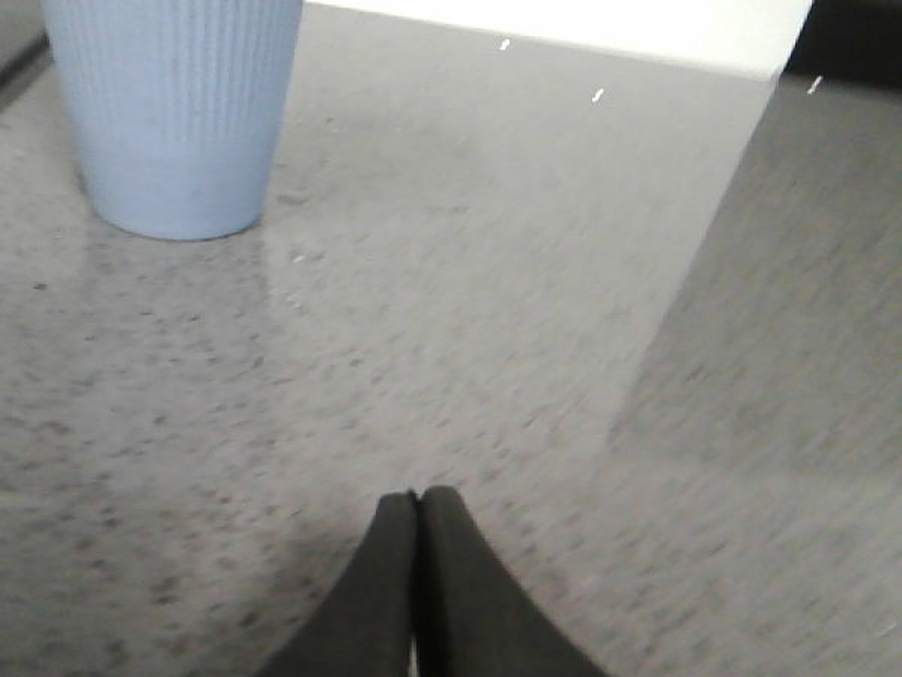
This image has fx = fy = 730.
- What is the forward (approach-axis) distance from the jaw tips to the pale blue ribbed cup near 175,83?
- Roughly 11.4 centimetres.
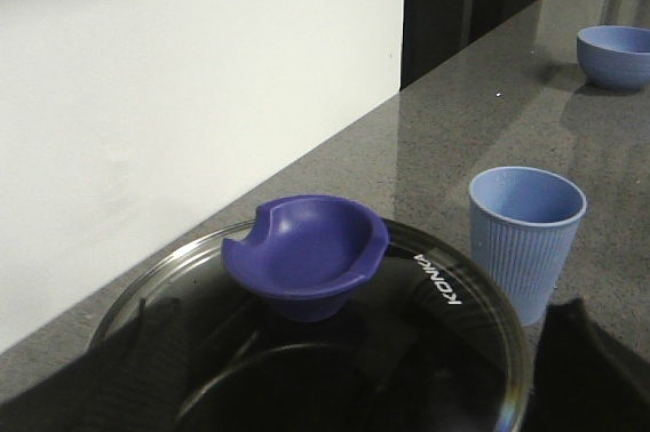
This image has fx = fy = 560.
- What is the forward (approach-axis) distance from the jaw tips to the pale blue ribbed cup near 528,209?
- Roughly 30.0 centimetres.
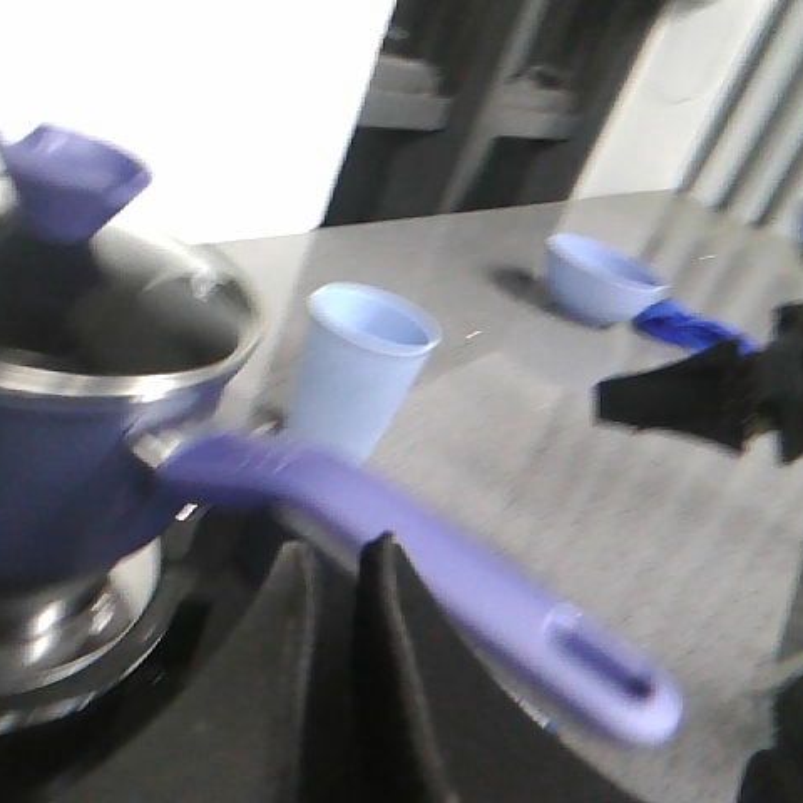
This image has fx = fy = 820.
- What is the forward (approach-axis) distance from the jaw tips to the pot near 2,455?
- Roughly 13.2 centimetres.
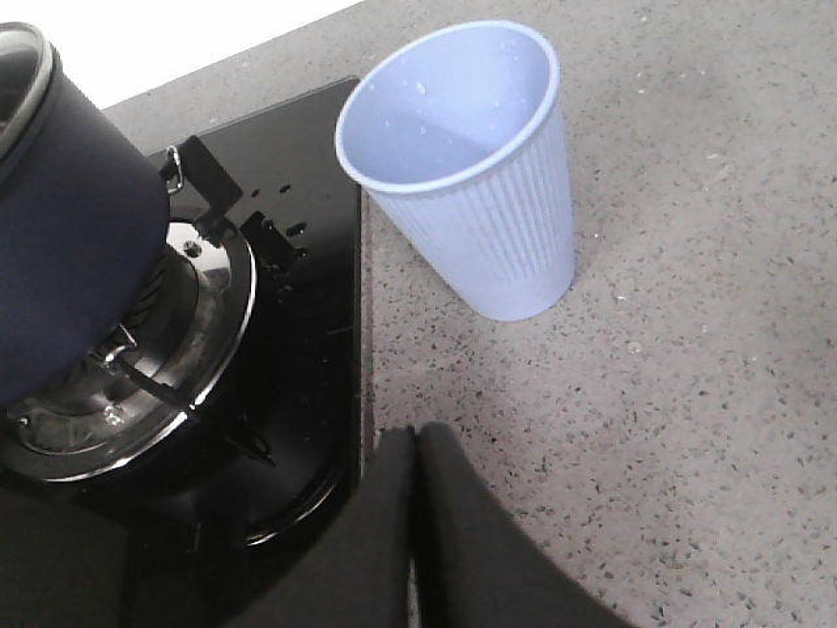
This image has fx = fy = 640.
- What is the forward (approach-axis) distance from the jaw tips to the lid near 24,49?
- Roughly 21.7 centimetres.
